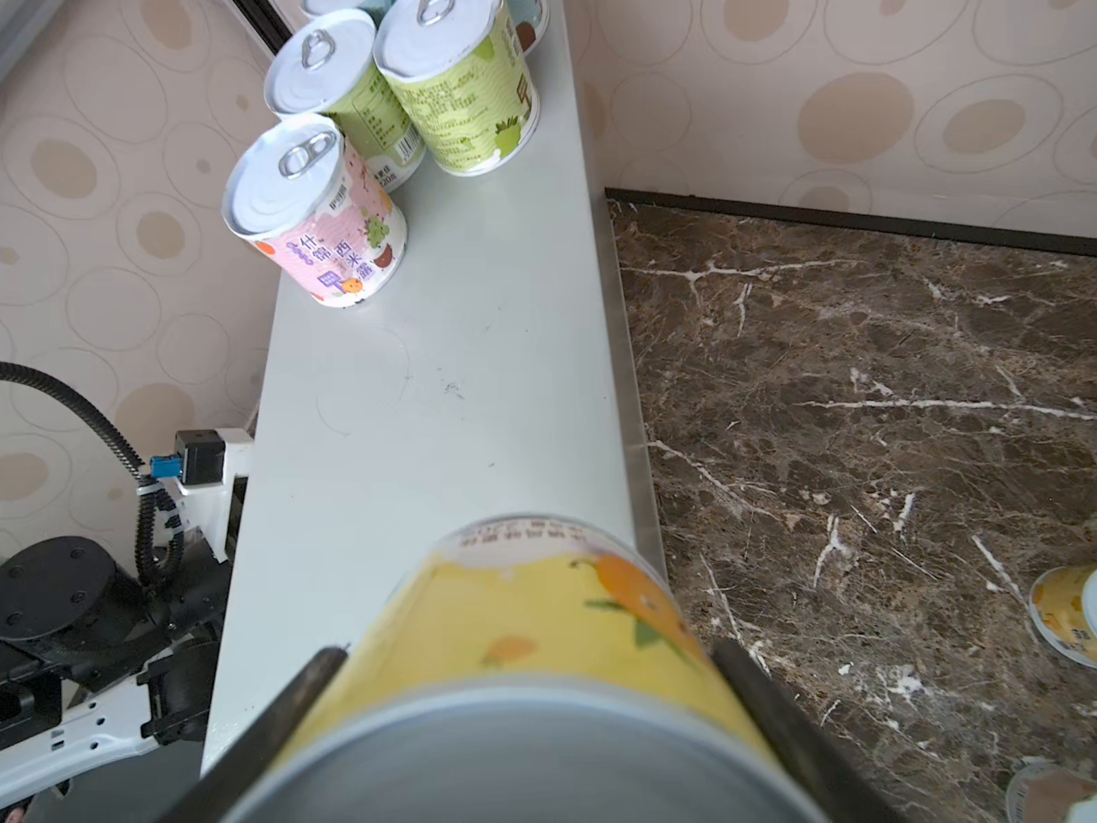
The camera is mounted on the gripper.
For my lab report, what is the width of the pink can at (x=308, y=207) in cm? Leave out the unit. -> 6.7
Identify the one closer to the camera: the marble at (x=916, y=421) or the pink can at (x=308, y=207). -> pink can
